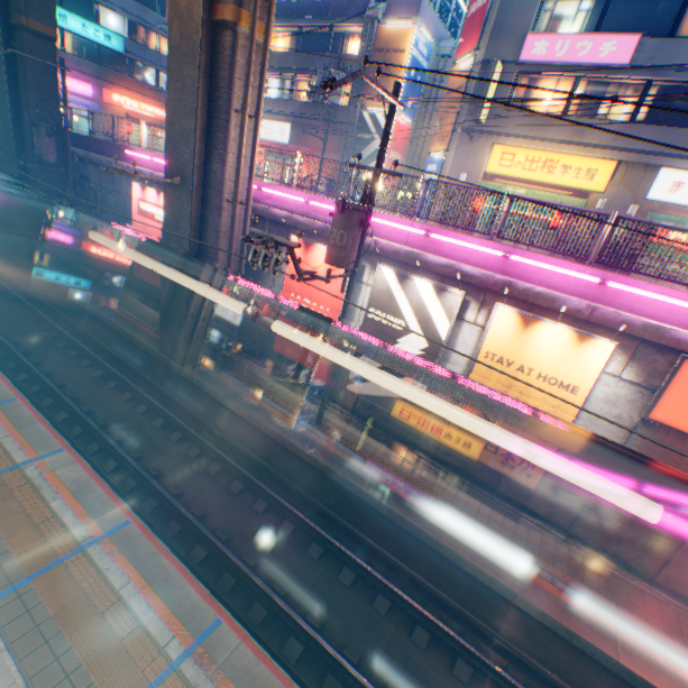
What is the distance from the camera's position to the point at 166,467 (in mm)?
10813

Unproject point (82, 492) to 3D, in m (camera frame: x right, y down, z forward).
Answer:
(-5.89, 3.34, 8.10)

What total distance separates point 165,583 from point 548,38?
24263 mm

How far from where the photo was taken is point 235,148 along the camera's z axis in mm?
11288

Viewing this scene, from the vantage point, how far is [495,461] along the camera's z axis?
997cm

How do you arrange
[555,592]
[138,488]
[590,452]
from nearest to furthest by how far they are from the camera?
[590,452] → [555,592] → [138,488]

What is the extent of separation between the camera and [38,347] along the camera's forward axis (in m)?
15.1

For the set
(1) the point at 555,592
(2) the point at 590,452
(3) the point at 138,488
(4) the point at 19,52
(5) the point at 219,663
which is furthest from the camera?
(4) the point at 19,52

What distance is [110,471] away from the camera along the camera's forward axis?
10.2 metres

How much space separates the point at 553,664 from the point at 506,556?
215 cm

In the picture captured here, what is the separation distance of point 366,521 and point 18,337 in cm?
1640

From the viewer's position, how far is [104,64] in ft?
111

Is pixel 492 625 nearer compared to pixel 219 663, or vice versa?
pixel 219 663

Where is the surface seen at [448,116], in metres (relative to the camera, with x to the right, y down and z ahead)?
(5.89, -12.82, 20.35)

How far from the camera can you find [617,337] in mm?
8403

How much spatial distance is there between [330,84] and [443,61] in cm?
2316

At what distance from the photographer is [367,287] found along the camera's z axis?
11849mm

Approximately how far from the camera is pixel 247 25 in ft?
32.9

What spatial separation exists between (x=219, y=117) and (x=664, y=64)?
58.3ft

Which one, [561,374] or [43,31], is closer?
[561,374]

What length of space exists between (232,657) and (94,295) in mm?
17951

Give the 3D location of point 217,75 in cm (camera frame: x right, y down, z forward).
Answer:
(-365, -773, 1050)

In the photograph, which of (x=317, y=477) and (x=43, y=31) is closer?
(x=317, y=477)
